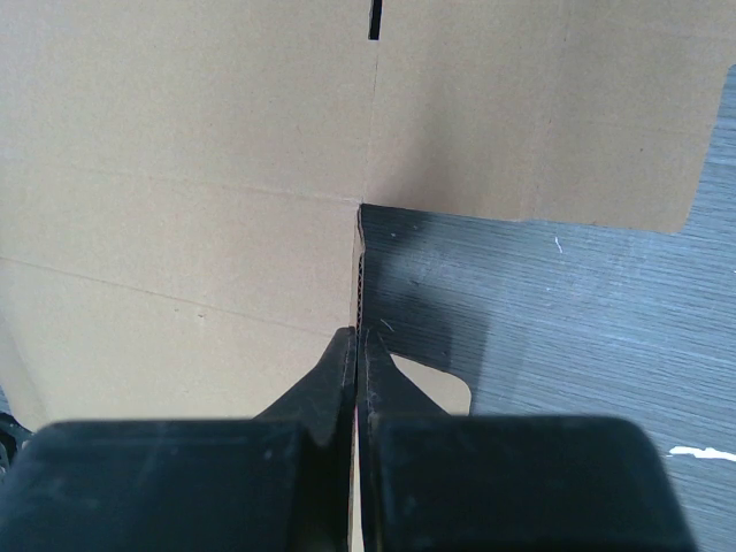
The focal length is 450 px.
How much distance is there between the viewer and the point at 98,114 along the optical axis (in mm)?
220

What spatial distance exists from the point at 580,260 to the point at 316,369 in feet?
0.508

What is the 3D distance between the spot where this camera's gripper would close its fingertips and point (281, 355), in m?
0.101

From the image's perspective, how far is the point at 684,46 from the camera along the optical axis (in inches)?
5.85

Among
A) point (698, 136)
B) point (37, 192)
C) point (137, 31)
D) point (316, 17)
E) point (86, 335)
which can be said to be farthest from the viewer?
point (86, 335)

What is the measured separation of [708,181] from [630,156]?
2.09 inches

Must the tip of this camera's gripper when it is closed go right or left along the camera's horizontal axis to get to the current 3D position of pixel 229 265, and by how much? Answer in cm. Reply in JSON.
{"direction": "left", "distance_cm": 6.4}

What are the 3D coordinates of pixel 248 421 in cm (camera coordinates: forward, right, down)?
(3.5, -0.9, 1.1)

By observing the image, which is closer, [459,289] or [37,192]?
[459,289]

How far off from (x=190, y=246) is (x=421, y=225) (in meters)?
0.117

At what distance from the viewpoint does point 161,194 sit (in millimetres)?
224

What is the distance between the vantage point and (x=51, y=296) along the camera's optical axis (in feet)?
0.915

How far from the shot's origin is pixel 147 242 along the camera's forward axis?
236 millimetres

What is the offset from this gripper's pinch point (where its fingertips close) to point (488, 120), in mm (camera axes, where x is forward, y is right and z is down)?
(17, 49, -77)

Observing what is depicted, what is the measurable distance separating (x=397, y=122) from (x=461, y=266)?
81 millimetres

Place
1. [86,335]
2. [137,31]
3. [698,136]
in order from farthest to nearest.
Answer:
[86,335] > [137,31] > [698,136]

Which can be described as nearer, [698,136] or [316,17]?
[698,136]

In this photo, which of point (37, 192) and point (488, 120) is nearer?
point (488, 120)

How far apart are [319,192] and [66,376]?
0.237m

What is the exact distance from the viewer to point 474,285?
22.7 centimetres

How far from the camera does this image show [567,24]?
15.3 cm

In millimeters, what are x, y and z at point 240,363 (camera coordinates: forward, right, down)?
(250, -67, 46)

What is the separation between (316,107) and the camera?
7.34 inches

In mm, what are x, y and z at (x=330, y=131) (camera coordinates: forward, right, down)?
(188, -13, -62)

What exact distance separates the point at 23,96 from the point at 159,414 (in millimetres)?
203

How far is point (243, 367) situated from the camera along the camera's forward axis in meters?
0.250

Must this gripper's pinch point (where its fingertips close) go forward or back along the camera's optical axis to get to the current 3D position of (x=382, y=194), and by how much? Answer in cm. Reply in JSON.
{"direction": "forward", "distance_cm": 4.0}
